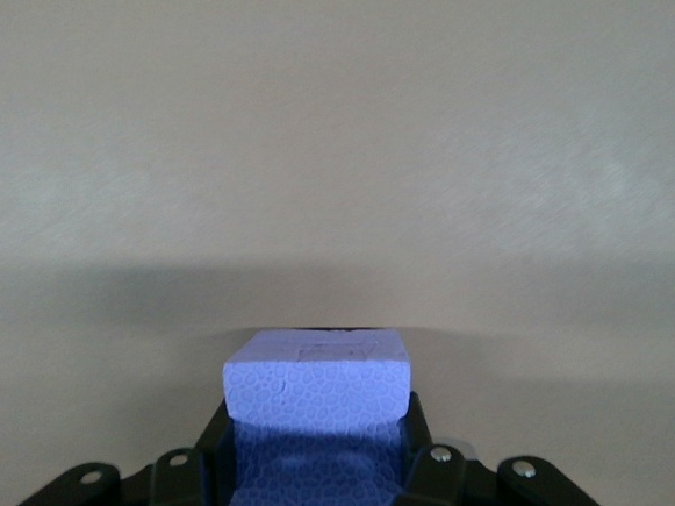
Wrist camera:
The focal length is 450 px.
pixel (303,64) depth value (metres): 0.209
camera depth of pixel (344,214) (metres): 0.209
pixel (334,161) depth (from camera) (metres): 0.209
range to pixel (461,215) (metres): 0.205
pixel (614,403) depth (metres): 0.202
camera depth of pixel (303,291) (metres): 0.212
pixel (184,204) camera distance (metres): 0.215
